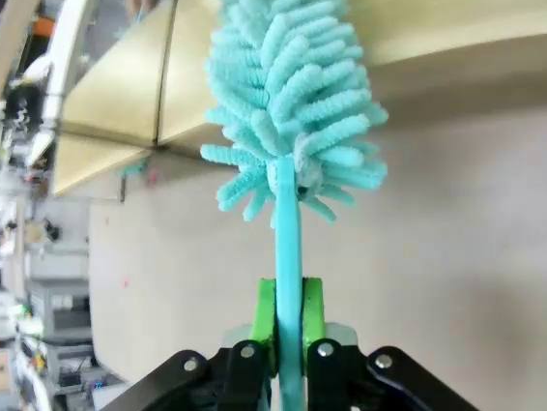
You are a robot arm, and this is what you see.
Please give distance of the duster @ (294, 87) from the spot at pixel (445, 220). 23 centimeters.
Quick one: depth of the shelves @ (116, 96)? 42 centimeters.
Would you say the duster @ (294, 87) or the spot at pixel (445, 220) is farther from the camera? The spot at pixel (445, 220).
